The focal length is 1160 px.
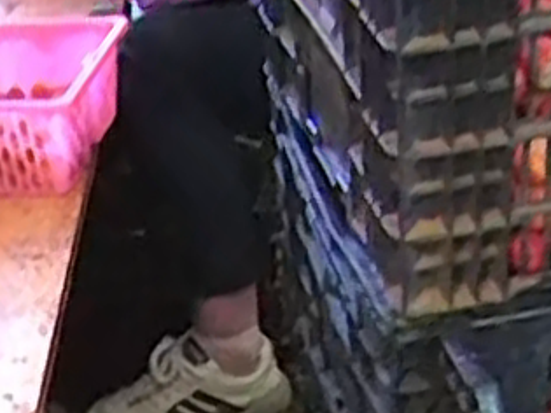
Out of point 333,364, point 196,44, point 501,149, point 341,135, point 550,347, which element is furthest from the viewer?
point 196,44

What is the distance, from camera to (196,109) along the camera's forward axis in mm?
1220

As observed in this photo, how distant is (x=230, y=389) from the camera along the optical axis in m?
1.235

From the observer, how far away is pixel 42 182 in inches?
37.63

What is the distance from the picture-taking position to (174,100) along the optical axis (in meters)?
1.224

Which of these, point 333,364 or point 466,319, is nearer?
point 466,319

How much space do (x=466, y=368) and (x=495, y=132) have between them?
0.126 meters

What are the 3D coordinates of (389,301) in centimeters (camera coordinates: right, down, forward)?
(6.5, 5.5, 67.5)

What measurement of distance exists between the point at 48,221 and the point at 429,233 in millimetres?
393

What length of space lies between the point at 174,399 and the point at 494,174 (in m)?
0.679

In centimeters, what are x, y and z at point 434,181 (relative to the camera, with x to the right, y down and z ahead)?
(8.4, -1.3, 62.4)

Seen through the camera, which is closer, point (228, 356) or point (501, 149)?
point (501, 149)

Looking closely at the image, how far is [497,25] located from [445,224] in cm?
11.9

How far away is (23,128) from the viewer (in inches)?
36.41

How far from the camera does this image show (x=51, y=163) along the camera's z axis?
3.106ft

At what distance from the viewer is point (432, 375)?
2.294 ft

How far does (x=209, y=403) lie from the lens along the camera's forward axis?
1230mm

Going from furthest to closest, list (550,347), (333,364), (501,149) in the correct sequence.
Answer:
(333,364)
(550,347)
(501,149)

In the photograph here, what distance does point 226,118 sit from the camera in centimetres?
121.3

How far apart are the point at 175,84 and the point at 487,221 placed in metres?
0.631

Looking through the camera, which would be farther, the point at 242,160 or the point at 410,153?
the point at 242,160

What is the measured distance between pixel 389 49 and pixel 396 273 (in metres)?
0.141

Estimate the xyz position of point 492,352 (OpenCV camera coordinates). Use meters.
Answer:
(0.123, 0.083, 0.666)
